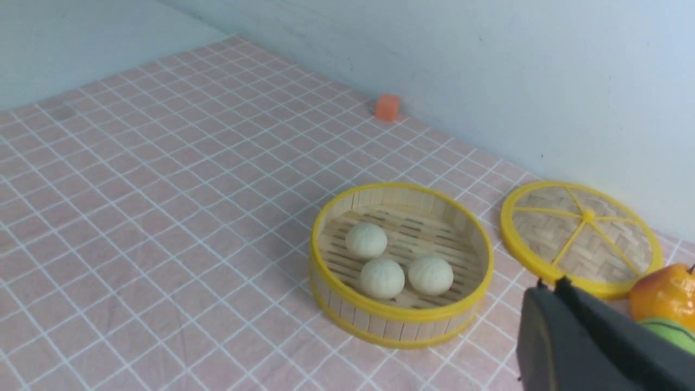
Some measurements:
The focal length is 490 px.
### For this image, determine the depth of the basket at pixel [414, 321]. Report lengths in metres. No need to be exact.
Around 0.53 m.

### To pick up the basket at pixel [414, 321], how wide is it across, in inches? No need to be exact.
Around 8 in.

